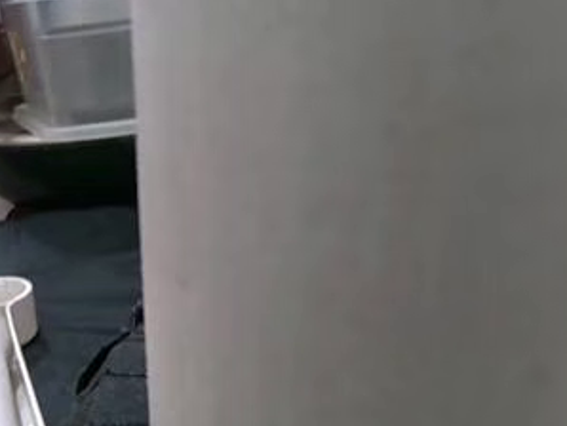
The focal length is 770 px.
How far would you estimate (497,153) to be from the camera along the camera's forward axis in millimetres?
47

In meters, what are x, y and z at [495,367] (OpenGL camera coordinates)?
(0.014, -0.010, -0.051)

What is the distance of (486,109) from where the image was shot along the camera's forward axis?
0.047 m

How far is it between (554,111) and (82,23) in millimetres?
716

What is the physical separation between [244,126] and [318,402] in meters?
0.019

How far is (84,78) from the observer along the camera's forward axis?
73.3 cm

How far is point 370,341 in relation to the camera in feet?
0.167

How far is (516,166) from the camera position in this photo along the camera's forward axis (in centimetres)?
4.7

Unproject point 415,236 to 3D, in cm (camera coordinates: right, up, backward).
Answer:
(0.8, -0.2, -4.9)

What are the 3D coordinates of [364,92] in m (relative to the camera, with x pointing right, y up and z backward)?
(0.005, 0.007, -0.047)

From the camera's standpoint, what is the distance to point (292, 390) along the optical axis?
53 mm

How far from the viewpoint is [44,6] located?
70.1 centimetres

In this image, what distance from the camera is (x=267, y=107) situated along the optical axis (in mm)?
49

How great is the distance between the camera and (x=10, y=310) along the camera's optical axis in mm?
471

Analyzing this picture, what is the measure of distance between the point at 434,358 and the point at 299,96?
1.9 centimetres

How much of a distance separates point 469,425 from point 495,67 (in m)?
0.024
